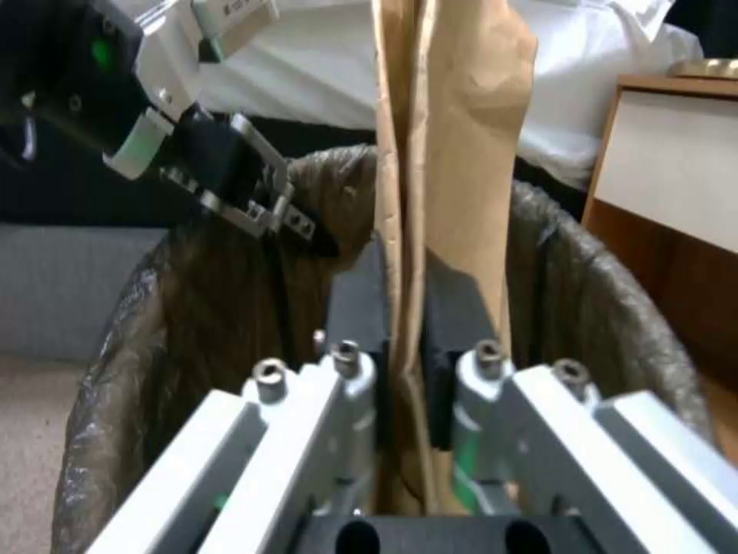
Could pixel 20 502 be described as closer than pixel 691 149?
Yes

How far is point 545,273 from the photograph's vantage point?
0.238m

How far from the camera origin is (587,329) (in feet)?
0.734

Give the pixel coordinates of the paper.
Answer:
[453,155]

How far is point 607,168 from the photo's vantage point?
67.8 cm

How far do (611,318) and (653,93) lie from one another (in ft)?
1.840

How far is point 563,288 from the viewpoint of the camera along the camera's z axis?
23.2cm

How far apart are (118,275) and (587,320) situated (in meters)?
0.586

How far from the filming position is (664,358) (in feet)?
0.610

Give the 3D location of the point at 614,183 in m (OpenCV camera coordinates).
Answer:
(0.436, -0.125, 0.667)

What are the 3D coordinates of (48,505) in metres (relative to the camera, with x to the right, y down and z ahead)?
(-0.350, 0.186, 0.399)

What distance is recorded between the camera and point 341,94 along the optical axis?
517mm

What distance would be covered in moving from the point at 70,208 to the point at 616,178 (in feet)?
2.832

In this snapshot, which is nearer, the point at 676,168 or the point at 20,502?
the point at 20,502

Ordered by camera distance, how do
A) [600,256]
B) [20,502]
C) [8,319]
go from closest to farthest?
[600,256] < [20,502] < [8,319]

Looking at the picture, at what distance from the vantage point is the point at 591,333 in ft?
0.727

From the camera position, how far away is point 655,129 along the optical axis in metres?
0.601

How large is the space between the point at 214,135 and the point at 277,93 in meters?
0.358
